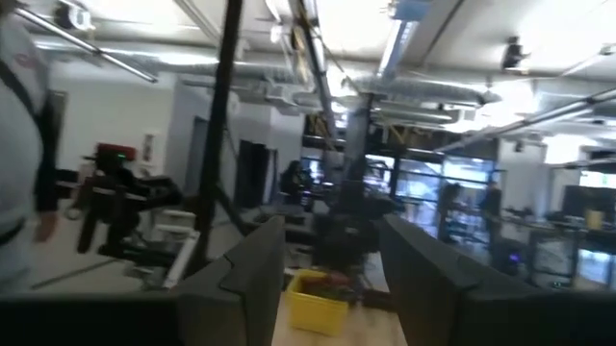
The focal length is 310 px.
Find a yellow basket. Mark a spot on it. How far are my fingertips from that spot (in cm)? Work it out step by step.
Where the fingertips would meet: pixel (335, 228), depth: about 10.9 cm
Yellow basket: pixel (320, 312), depth: about 56.9 cm
Forward = object depth - fingertip depth = 56.9 - 10.9 = 46.0 cm
Right of the fingertips: about 1.6 cm
Down from the fingertips: about 23.4 cm
Straight-line distance = sqrt(forward^2 + right^2 + down^2) = sqrt(46.0^2 + 1.6^2 + 23.4^2) = 51.6 cm
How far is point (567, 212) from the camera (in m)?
3.837
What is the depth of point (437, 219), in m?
5.035
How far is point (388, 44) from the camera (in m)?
3.667
